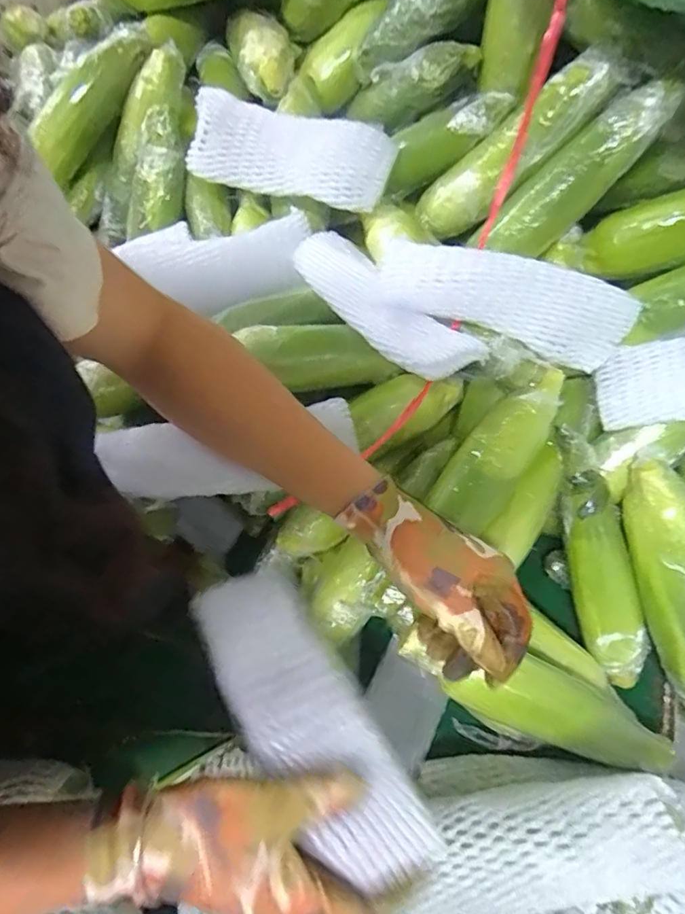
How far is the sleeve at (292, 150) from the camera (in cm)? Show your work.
Edges: (194, 132), (389, 177)
Physical size ~ 18.5 cm
Apparent size = sqrt((389 - 194)**2 + (177 - 132)**2) = 200 px
Focal length ~ 540 px
Distance = focal length * physical size / apparent size = 540 * 18.5 / 200 = 50.0 cm
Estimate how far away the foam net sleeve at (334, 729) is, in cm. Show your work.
Edges: (227, 579), (394, 890)
Physical size ~ 22.8 cm
Apparent size = sqrt((394 - 227)**2 + (890 - 579)**2) = 353 px
Distance = focal length * physical size / apparent size = 540 * 22.8 / 353 = 34.9 cm
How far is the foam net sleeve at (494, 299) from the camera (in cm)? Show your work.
Edges: (388, 249), (623, 340)
Physical size ~ 20.4 cm
Apparent size = sqrt((623 - 388)**2 + (340 - 249)**2) = 252 px
Distance = focal length * physical size / apparent size = 540 * 20.4 / 252 = 43.7 cm
